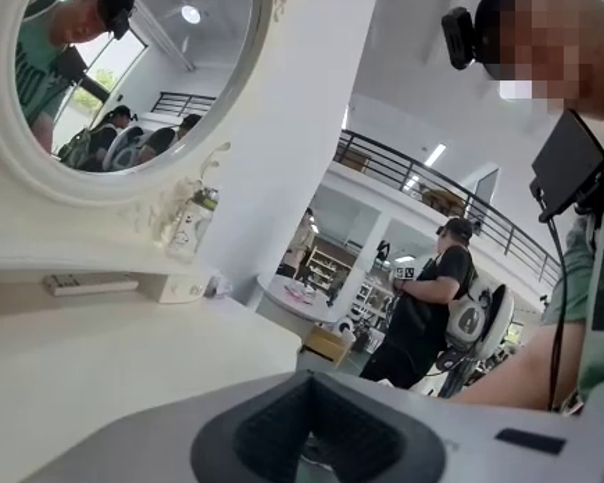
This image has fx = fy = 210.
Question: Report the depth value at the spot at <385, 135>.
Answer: 499.8 cm

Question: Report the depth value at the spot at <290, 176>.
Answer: 118.2 cm

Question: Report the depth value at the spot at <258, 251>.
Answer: 123.2 cm

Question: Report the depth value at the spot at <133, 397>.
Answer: 16.6 cm

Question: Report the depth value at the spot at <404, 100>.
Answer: 432.0 cm

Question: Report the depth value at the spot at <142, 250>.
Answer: 38.2 cm

